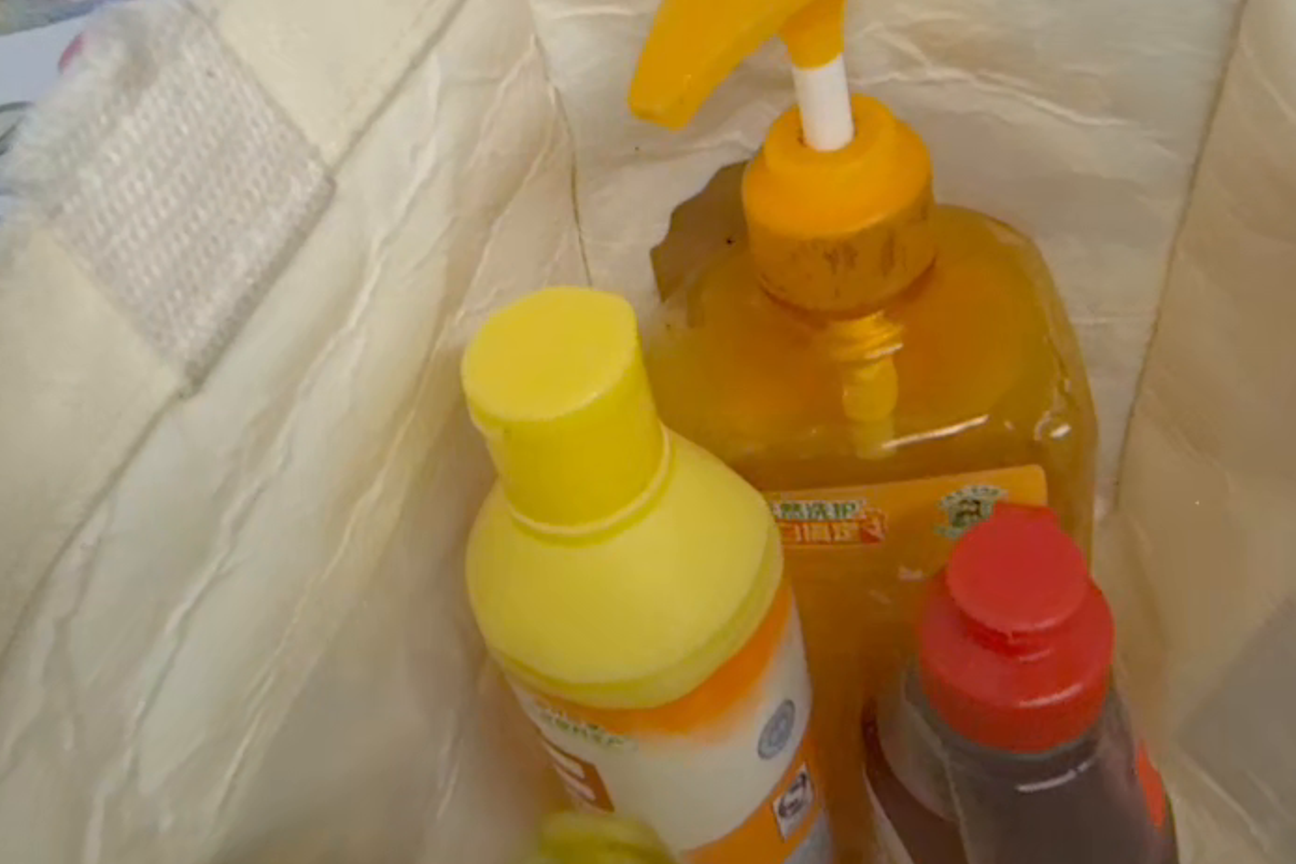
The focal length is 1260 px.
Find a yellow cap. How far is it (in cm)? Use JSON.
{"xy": [553, 374], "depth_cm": 18.3}
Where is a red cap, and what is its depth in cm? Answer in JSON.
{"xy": [1013, 622], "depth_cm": 18.1}
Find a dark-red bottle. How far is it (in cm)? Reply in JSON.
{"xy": [1026, 863], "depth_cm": 20.2}
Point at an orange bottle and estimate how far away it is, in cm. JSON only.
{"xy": [863, 357], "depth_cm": 23.6}
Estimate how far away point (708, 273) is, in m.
0.252
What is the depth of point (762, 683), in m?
0.217
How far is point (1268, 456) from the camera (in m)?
0.257
